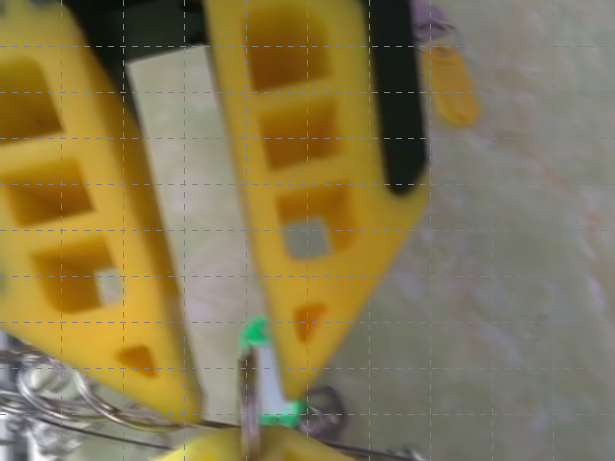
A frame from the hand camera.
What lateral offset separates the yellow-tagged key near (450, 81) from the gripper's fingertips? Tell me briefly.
Around 10.8cm to the right.
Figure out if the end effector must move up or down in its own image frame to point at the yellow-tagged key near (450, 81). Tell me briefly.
Up.
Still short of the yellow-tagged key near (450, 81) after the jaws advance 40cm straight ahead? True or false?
false
